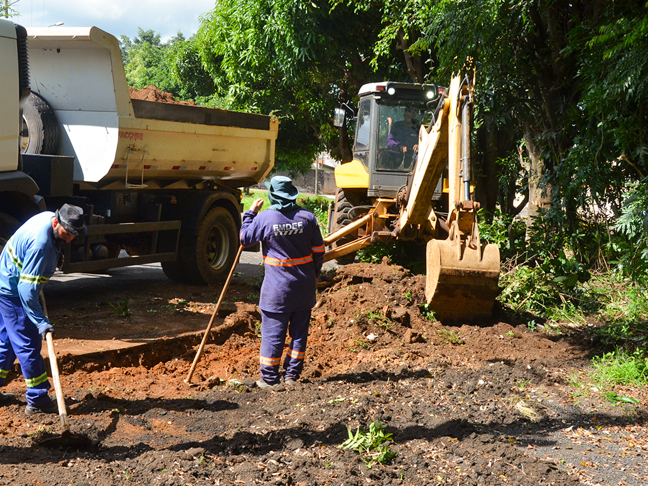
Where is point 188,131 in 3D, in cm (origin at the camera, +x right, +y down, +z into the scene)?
(-166, -137, 802)

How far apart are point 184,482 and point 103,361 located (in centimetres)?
258

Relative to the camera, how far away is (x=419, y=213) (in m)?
7.80

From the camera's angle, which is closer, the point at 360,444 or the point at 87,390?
the point at 360,444

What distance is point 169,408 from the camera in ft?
16.0

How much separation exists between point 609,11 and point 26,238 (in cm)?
618

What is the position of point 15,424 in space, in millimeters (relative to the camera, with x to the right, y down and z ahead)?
(-2067, 1217, 4427)

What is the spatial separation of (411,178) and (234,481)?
17.5 feet

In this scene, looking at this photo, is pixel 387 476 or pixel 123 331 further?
pixel 123 331

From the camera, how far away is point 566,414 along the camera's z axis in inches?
198

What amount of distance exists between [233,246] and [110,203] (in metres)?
2.22

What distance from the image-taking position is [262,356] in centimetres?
545

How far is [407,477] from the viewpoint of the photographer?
3901 millimetres

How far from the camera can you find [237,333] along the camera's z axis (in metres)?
7.00

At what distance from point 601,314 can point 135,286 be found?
5.93 metres

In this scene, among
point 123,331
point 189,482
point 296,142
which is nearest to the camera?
point 189,482

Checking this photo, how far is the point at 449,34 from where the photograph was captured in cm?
861

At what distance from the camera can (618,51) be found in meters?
6.17

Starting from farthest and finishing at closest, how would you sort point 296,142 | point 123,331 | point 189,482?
point 296,142
point 123,331
point 189,482

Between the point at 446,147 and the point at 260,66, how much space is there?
9.13 metres

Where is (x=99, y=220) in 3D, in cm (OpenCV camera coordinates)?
(-257, -26, 751)

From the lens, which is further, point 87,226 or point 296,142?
point 296,142

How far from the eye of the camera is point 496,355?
636 centimetres
